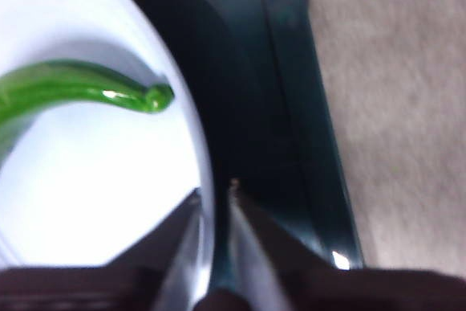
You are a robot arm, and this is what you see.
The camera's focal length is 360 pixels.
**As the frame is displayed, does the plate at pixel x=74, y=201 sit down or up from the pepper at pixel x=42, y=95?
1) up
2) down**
2)

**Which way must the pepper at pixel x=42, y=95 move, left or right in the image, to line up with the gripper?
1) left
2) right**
2)

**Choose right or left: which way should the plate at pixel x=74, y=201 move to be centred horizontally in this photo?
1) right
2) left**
1)

